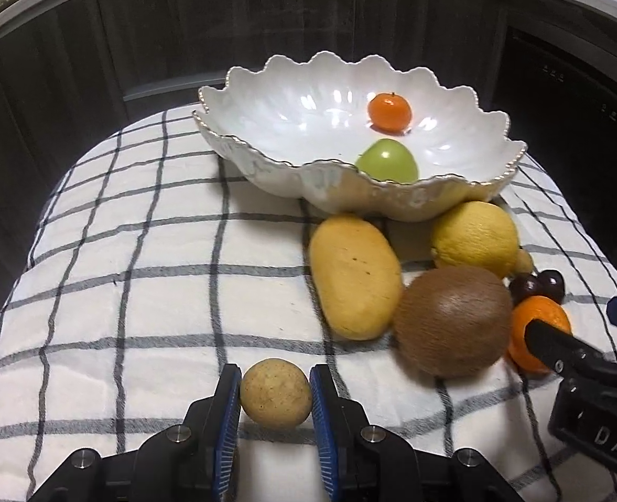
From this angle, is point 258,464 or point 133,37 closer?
point 258,464

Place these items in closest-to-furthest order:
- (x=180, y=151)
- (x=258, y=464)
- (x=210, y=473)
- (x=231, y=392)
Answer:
(x=210, y=473) < (x=231, y=392) < (x=258, y=464) < (x=180, y=151)

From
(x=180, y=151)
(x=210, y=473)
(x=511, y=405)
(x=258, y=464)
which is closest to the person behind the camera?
(x=210, y=473)

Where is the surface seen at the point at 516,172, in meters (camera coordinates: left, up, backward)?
(-0.140, 0.057, -0.180)

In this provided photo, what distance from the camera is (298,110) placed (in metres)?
0.341

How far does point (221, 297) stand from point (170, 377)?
0.190 feet

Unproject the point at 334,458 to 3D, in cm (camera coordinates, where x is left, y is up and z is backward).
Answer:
(-0.7, -4.8, -6.5)

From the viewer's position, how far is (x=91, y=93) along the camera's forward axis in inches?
25.38

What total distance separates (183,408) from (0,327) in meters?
0.172

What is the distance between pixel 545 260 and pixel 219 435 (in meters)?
0.277

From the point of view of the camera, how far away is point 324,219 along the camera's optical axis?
24.0 cm

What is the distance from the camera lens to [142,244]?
0.216m

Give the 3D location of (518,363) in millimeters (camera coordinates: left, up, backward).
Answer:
(-127, -61, -153)

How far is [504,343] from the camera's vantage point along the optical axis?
13.4cm

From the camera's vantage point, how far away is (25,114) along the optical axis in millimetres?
610

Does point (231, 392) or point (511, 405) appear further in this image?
point (511, 405)

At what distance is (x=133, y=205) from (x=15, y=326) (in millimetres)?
142

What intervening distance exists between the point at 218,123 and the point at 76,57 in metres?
0.712

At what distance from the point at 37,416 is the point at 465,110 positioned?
44.8 cm

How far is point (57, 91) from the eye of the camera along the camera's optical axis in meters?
0.601

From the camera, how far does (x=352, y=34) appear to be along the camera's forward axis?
25.56 inches

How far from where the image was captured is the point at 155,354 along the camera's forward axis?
157 mm
